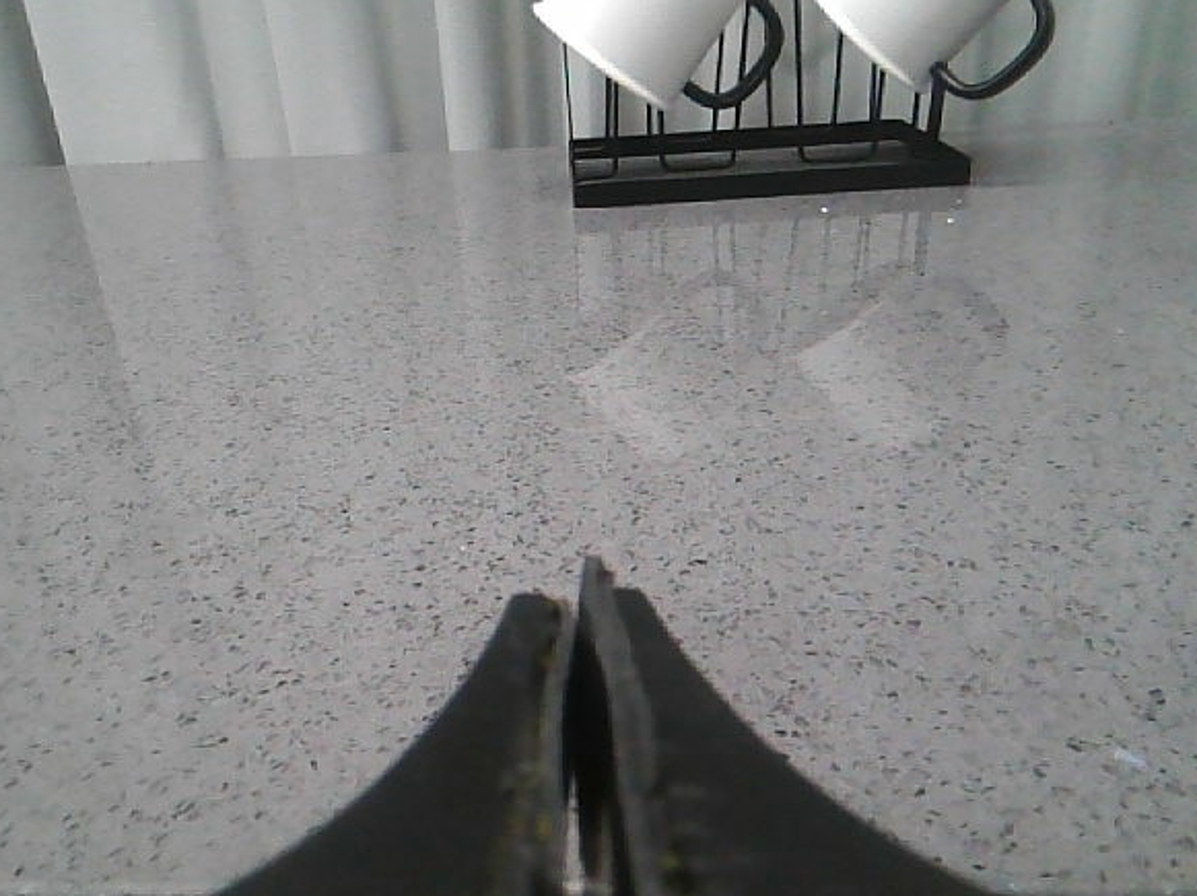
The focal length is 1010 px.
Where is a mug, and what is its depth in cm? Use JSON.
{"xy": [909, 21], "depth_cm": 52.0}
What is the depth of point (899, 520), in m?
0.273
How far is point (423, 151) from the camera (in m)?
0.771
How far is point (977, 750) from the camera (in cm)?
19.8
